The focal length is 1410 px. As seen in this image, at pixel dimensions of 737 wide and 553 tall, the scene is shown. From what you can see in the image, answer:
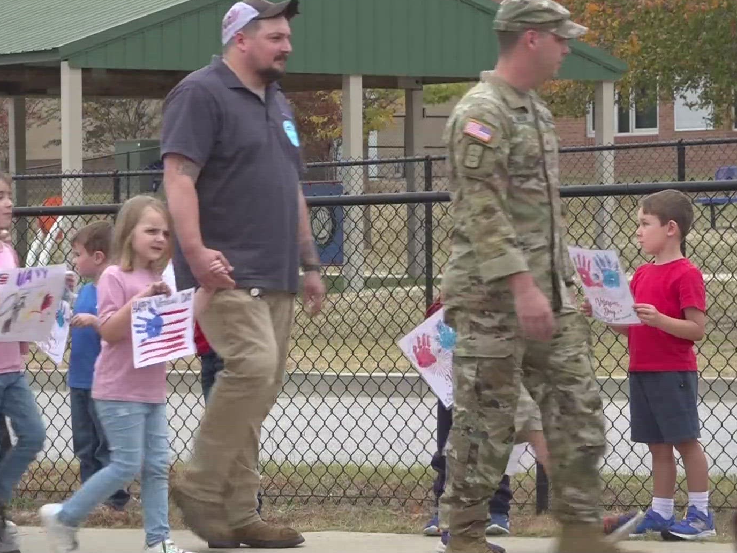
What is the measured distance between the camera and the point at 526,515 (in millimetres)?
6561

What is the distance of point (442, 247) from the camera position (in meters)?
13.2

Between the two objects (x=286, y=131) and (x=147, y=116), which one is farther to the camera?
(x=147, y=116)

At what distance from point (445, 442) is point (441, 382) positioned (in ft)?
0.86

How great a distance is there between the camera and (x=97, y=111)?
126 ft

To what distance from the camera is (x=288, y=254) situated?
5390 mm

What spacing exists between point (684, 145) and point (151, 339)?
8961 mm

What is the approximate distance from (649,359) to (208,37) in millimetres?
13119

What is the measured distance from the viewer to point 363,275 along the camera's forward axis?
14517 mm

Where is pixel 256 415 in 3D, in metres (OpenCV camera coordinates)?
(-0.42, 0.52, 5.32)

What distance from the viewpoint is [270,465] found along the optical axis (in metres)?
8.03

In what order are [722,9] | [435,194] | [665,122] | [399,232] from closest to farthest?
[435,194] < [399,232] < [722,9] < [665,122]

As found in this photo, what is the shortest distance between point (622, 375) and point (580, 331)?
603 centimetres

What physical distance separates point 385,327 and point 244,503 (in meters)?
6.55

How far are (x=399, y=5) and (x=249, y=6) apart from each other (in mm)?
14338

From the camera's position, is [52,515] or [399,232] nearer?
[52,515]

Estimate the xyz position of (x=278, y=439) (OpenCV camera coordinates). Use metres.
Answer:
(-0.60, 1.10, 9.47)

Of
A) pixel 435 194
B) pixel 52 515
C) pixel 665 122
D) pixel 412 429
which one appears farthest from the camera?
pixel 665 122

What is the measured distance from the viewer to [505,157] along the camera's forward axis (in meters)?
4.68

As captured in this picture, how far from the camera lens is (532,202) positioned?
4.78 meters

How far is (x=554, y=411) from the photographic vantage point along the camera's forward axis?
478cm

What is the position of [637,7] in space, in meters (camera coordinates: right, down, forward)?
(4.58, -4.58, 24.25)
